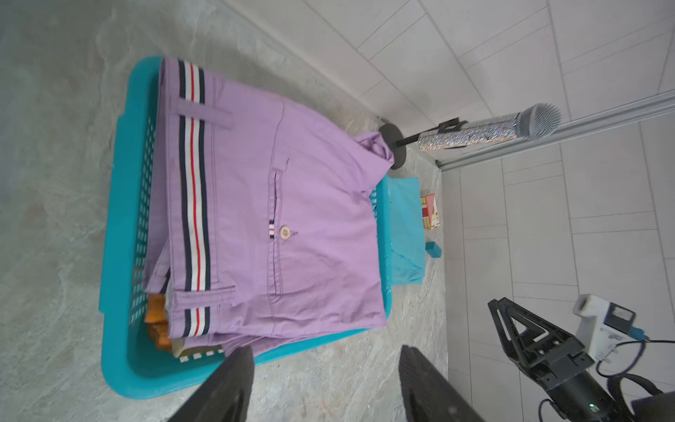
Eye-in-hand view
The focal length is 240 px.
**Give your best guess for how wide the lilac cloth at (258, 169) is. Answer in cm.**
Approx. 28.1 cm.

